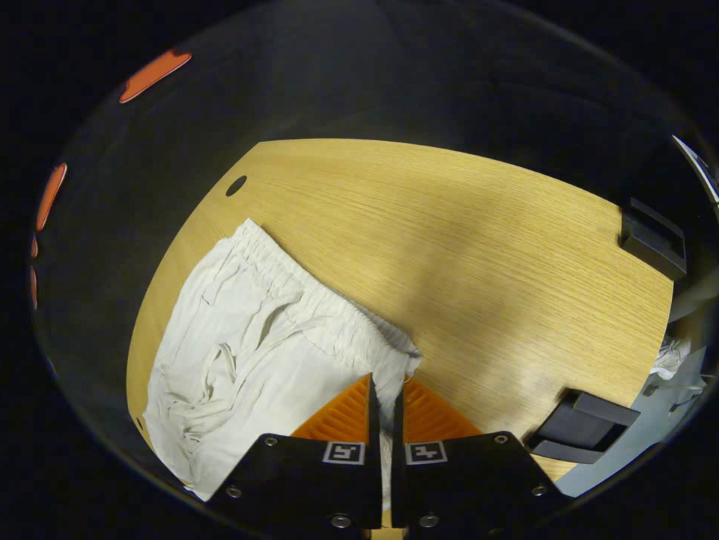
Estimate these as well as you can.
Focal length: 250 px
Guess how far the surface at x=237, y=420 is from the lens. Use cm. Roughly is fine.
Looks like 17 centimetres.
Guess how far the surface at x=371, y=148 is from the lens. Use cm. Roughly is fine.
Looks like 27 centimetres.
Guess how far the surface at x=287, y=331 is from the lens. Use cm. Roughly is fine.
Looks like 19 centimetres.
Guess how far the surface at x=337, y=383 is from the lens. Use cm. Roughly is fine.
Looks like 16 centimetres.
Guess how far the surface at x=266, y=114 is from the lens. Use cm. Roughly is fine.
Looks like 43 centimetres.
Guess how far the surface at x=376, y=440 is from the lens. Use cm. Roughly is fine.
Looks like 7 centimetres.
